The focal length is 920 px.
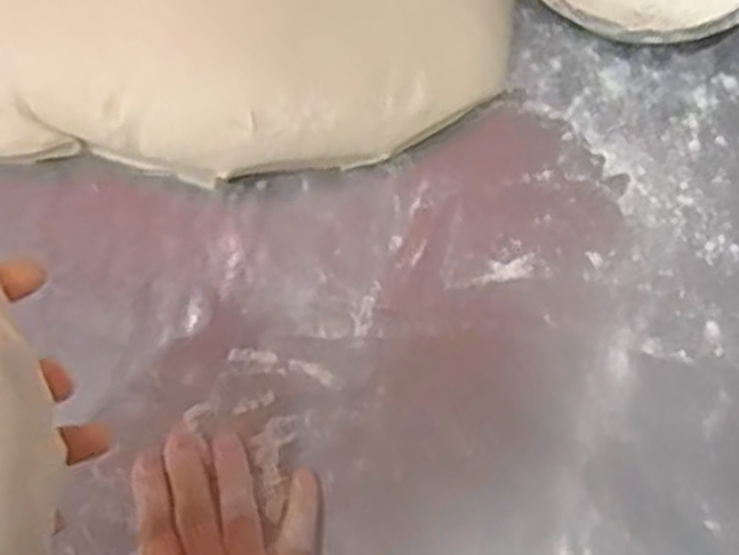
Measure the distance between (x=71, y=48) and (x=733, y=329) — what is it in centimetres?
41.7

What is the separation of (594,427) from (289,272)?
0.198 metres

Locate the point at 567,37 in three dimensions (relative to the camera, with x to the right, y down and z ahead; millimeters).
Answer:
(131, -159, 601)

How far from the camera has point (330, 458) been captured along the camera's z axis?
0.510m

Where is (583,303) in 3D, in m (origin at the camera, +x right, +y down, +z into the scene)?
(0.126, 0.015, 0.530)

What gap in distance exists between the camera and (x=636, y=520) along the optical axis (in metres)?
0.481

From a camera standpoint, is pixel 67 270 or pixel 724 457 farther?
pixel 67 270

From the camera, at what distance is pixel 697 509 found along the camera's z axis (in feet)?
1.569

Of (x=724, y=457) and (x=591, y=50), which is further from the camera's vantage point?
(x=591, y=50)

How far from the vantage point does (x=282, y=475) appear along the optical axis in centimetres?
50.8

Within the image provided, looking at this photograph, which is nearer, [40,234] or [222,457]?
[222,457]

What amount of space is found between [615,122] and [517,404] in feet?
0.642

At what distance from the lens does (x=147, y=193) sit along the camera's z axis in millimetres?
583

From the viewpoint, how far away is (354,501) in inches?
19.79

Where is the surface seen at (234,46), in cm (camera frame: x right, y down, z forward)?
(-7.5, -13.3, 55.3)

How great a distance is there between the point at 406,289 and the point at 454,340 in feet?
0.136

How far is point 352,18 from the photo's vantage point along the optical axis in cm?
55.4

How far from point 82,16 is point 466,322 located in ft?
0.925

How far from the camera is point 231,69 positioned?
55.1cm

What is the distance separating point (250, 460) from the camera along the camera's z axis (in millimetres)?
513

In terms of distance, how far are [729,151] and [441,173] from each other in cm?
18.2
